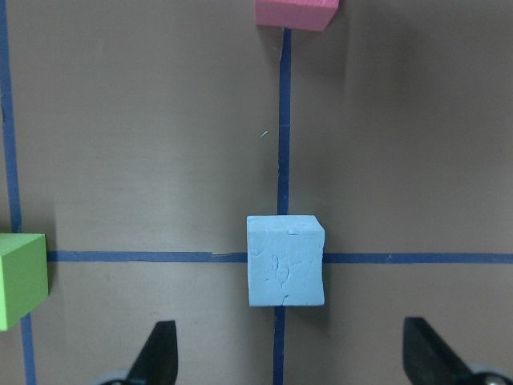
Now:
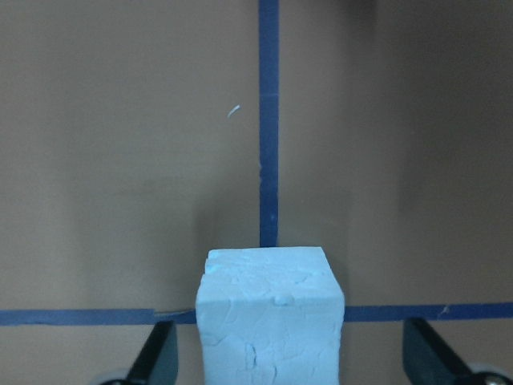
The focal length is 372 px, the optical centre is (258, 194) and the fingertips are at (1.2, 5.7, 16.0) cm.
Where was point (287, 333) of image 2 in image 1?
[294, 249]
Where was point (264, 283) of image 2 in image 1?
[283, 226]
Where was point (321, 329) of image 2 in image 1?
[312, 247]
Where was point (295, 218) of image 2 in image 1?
[298, 198]
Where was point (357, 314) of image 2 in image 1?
[335, 258]
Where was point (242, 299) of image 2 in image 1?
[272, 231]
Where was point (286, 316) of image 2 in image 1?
[294, 240]
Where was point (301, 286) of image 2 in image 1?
[302, 227]
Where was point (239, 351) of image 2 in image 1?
[269, 259]
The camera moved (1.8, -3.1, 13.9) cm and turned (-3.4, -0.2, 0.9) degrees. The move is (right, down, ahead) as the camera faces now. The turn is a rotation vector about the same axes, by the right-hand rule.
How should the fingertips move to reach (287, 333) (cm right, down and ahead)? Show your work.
Match in image 1: (294, 249)
Lens distortion: small
Corrected for the turn = (294, 249) rotated by (3.4, 0.2, -0.9) degrees = (296, 226)
Parallax in y = 226 - 333 = -107 px
Pixels from centre = 226 - 194 = 32 px
Depth = (focal length * move down - pixels from centre * move ahead) / parallax = (372 * (-3.1) - 32 * 13.9) / (-107) = (-1153.2 - 444.8) / (-107) = -1598 / (-107) = 14.9 cm
Right of the camera = (x - centre x) * depth / focal length = (287 - 258) * 14.9 / 372 = 1.2 cm
Down from the camera = (y - centre y) * depth / focal length = (333 - 194) * 14.9 / 372 = 5.6 cm
From the fingertips = (right, down, depth) - fingertips = (1.2, 5.6, 14.9) - (1.2, 5.7, 16.0) = (0.0, -0.1, -1.1) cm
Would closing now pinch that exact spot? yes
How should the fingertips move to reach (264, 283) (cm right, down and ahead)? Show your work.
Match in image 1: (283, 226)
Lens distortion: small
Corrected for the turn = (283, 226) rotated by (3.4, 0.2, -0.9) degrees = (285, 203)
Parallax in y = 203 - 283 = -80 px
Pixels from centre = 203 - 194 = 9 px
Depth = (focal length * move down - pixels from centre * move ahead) / parallax = (372 * (-3.1) - 9 * 13.9) / (-80) = (-1153.2 - 125.1) / (-80) = -1278.3 / (-80) = 16.0 cm
Right of the camera = (x - centre x) * depth / focal length = (264 - 258) * 16.0 / 372 = 0.3 cm
Down from the camera = (y - centre y) * depth / focal length = (283 - 194) * 16.0 / 372 = 3.8 cm
From the fingertips = (right, down, depth) - fingertips = (0.3, 3.8, 16.0) - (1.2, 5.7, 16.0) = (-0.9, -1.9, 0.0) cm
Would closing now pinch that exact spot? no
